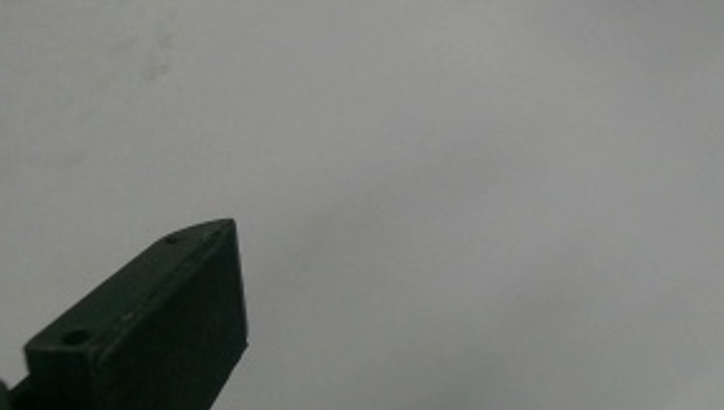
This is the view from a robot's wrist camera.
The surface at (599, 260) lies at a distance from the surface at (232, 205) of about 12.9 cm.
For the surface at (101, 132) versus the surface at (599, 260), closer to the camera is the surface at (599, 260).
The surface at (654, 49) lies at a distance from the surface at (393, 270) of about 15.3 cm.
A string stretched from the surface at (323, 59) to the surface at (461, 225) would measure 11.0 cm.
